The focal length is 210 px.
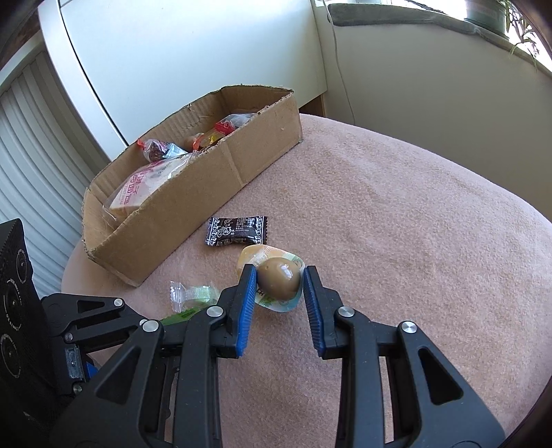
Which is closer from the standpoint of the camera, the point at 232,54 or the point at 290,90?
the point at 290,90

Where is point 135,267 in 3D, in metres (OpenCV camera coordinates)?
(-0.123, 0.043, 0.152)

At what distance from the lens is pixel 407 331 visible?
0.199 feet

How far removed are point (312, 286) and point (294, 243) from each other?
0.063 meters

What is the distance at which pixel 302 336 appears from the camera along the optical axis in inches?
4.63

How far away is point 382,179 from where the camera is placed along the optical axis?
0.580 ft

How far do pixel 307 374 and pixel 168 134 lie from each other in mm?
326

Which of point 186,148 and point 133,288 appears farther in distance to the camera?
point 186,148

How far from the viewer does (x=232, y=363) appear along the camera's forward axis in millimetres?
112

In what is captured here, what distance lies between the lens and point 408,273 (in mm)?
123

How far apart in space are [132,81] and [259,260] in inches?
14.30

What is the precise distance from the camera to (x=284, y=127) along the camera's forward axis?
0.205 meters

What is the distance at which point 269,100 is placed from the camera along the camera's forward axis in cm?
23.8

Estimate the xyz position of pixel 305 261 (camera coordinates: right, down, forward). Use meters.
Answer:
(0.020, 0.031, 0.149)

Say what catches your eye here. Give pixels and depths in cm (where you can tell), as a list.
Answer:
- packaged brown egg [277, 283]: 11.3 cm
- clear-wrapped green candy [194, 293]
- pink cloth [396, 214]: 15.2 cm
- cardboard box [206, 182]: 17.0 cm
- black candy packet [236, 231]: 16.8 cm

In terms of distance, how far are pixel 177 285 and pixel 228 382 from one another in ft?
0.272

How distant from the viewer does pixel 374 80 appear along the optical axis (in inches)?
18.70

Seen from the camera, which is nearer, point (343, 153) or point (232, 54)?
point (343, 153)
